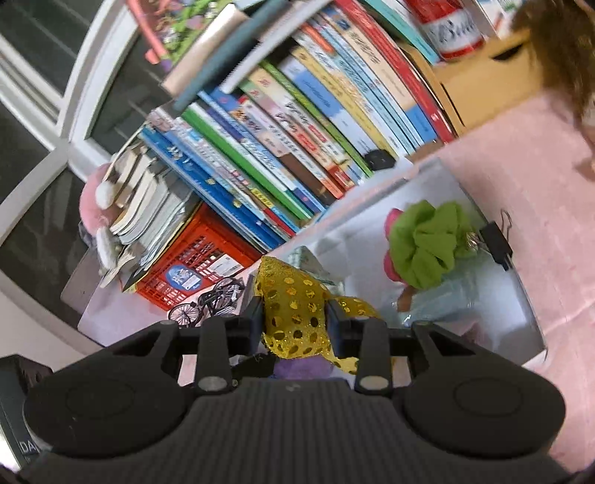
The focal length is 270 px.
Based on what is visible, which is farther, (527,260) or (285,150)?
(285,150)

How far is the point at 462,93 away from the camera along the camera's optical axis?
25.5cm

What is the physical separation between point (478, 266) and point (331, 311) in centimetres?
13.6

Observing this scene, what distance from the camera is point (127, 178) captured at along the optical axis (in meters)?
0.419

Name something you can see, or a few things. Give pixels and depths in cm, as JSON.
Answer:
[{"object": "green scrunchie", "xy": [428, 238], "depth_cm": 18.4}, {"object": "tray", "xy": [521, 298], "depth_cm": 13.7}, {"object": "black binder clip", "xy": [497, 238], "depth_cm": 15.8}, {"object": "gold pouch", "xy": [294, 313], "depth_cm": 13.1}]

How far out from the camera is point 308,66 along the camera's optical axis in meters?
0.307

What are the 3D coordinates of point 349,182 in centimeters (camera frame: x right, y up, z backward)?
(8.5, 8.3, -41.4)

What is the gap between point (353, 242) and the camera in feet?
1.025

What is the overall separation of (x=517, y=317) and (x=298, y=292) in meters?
0.150

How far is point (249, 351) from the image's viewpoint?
96mm

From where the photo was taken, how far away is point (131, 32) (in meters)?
0.384

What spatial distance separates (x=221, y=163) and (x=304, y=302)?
0.301 metres

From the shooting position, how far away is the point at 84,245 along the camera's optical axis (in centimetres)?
57.9

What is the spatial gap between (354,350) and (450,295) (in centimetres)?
12.6

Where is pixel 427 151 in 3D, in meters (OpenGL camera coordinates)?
(0.183, 0.118, -0.337)

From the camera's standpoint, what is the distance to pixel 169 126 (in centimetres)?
33.7

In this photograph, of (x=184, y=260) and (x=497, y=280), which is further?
(x=184, y=260)

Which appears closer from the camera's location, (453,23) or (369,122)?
(453,23)
